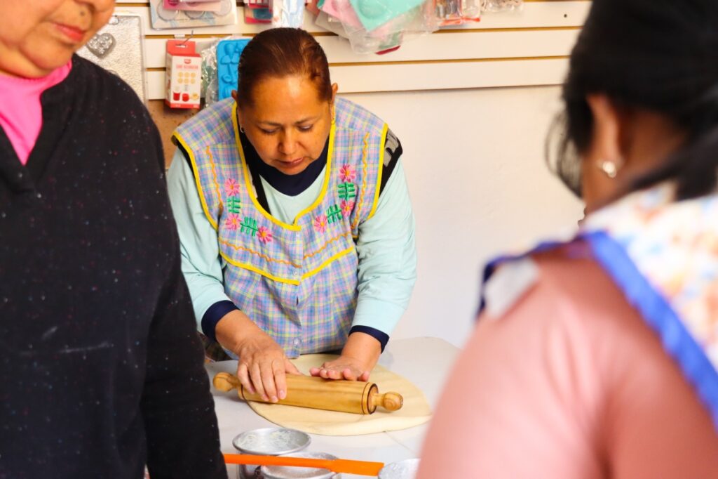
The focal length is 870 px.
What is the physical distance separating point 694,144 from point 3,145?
71 centimetres

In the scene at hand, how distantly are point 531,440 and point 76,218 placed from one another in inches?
23.8

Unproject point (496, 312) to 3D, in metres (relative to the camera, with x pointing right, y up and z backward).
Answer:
(0.10, -0.05, -0.62)

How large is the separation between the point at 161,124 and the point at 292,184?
72 cm

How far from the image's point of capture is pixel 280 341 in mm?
2123

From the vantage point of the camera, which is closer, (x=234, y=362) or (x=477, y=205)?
(x=234, y=362)

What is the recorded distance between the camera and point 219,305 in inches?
80.1

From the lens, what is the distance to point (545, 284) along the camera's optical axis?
0.60 meters

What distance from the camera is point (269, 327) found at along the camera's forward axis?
2.13m

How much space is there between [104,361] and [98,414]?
0.21ft

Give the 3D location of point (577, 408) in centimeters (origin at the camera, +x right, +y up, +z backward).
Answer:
(15, -12, -59)

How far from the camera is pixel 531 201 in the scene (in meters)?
3.35

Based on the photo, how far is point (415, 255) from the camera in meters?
2.29

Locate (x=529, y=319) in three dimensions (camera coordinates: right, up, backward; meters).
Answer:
(0.12, -0.06, -0.60)

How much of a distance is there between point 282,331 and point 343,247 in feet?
0.84

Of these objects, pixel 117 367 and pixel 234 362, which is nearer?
pixel 117 367

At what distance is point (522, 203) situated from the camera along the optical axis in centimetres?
334

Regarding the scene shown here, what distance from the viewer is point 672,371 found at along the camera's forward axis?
1.85 ft

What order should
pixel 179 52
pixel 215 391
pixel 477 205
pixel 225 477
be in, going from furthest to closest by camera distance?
pixel 477 205, pixel 179 52, pixel 215 391, pixel 225 477

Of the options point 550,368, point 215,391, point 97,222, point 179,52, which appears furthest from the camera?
point 179,52

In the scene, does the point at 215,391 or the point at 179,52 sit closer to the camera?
the point at 215,391

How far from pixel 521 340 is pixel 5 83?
66 centimetres

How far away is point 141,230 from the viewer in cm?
105
